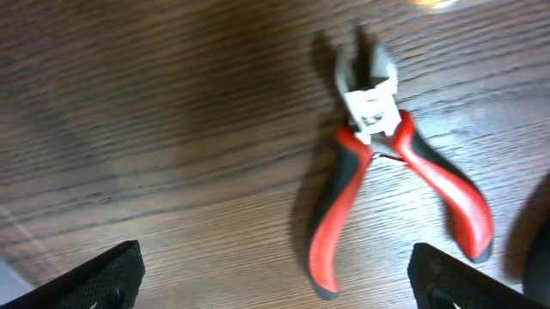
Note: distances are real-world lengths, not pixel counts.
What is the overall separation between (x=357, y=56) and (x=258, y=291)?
4.67 inches

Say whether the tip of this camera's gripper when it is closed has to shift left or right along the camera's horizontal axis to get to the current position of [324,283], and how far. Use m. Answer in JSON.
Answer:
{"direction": "right", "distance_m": 0.023}

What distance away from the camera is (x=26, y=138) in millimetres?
100

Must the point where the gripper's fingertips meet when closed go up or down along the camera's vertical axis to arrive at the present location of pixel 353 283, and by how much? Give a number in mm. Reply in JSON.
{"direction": "down", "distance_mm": 31}

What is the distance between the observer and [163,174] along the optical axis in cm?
10.8

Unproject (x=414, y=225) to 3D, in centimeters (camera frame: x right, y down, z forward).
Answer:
(6.3, 3.2, 12.3)

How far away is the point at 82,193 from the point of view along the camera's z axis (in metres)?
0.111

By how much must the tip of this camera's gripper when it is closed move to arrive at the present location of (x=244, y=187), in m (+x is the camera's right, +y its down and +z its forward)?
(-0.011, -0.021, 0.017)

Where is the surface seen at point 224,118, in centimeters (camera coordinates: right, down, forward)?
(-1.7, -1.2, 9.8)

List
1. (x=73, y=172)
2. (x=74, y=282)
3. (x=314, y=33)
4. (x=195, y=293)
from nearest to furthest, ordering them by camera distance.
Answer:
(x=74, y=282) < (x=314, y=33) < (x=73, y=172) < (x=195, y=293)

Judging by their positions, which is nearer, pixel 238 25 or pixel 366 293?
pixel 238 25

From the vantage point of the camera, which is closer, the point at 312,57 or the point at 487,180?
the point at 312,57

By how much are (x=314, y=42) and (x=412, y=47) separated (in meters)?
0.032

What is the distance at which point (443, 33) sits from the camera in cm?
8.8

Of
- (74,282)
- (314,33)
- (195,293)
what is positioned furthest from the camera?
(195,293)

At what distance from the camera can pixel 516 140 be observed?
4.15 inches

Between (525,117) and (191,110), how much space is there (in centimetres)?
12.1

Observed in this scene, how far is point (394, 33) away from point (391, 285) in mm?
120

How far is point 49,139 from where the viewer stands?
101mm

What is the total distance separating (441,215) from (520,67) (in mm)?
63

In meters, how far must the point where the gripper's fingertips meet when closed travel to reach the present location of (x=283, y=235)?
0.029

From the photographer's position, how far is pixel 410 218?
0.121 meters

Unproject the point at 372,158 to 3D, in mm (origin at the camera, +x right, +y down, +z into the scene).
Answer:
(38, 2, 107)

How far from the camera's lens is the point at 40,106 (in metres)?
0.095

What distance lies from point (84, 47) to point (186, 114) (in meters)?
0.036

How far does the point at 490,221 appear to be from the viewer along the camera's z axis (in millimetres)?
109

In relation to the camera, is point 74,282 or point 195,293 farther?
point 195,293
